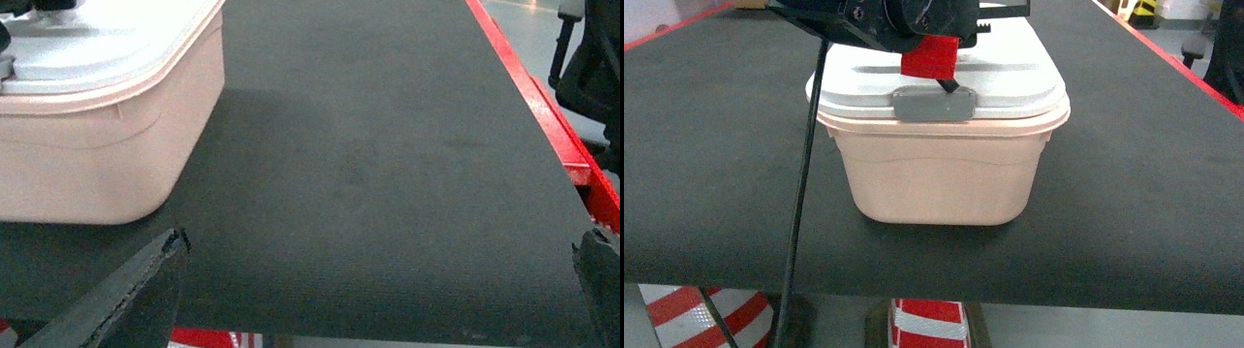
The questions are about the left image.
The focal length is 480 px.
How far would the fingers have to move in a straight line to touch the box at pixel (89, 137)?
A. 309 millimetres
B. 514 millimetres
A
